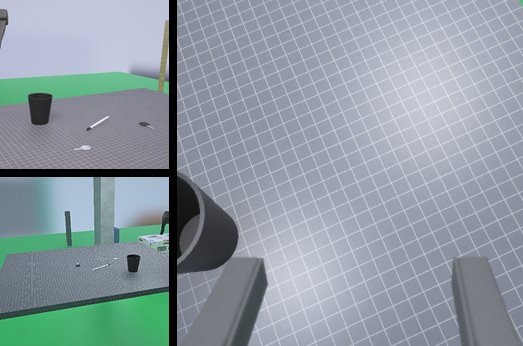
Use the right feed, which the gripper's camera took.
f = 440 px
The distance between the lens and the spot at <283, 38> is 16.9 in.
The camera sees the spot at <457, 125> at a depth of 14.8 in.
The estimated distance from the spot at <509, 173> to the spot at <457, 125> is 2.4 in.
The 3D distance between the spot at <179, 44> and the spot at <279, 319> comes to 11.1 in.
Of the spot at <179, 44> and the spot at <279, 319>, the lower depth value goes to the spot at <279, 319>.
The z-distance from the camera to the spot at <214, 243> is 12.7 in.
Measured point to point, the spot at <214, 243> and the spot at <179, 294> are 3.2 in apart.
